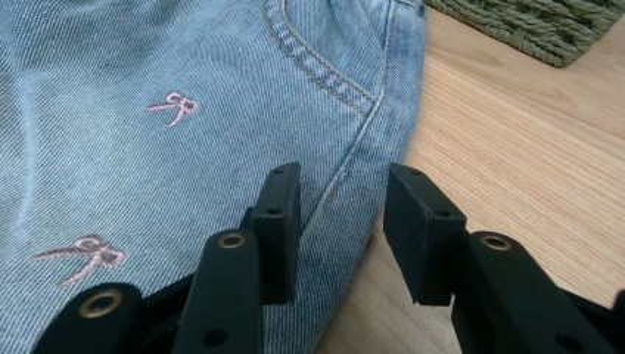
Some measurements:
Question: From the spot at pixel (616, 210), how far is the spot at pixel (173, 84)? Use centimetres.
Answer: ~19.0 centimetres

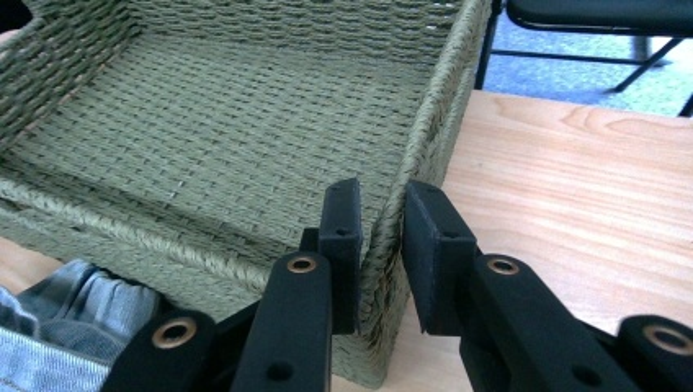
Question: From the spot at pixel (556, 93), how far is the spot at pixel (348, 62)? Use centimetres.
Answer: ~97.9 centimetres

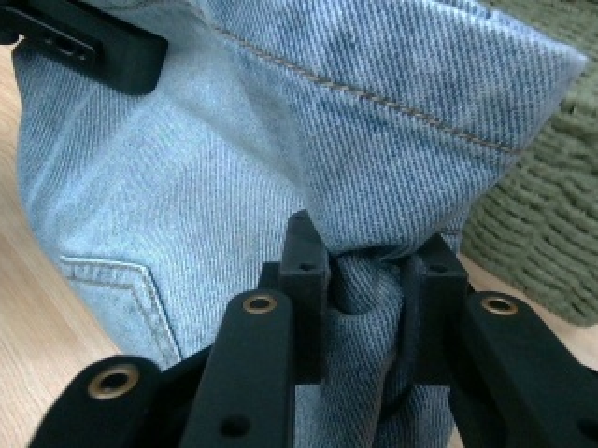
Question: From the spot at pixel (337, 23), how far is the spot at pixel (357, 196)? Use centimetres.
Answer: ~3.1 centimetres

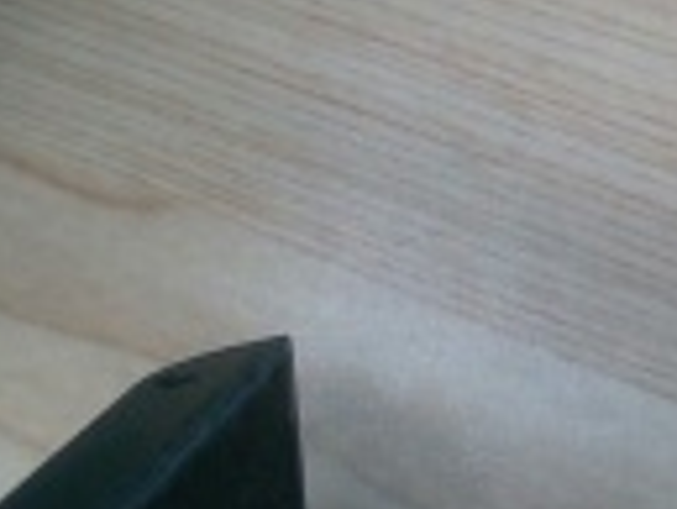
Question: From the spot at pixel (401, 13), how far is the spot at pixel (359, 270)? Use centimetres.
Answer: ~3.6 centimetres

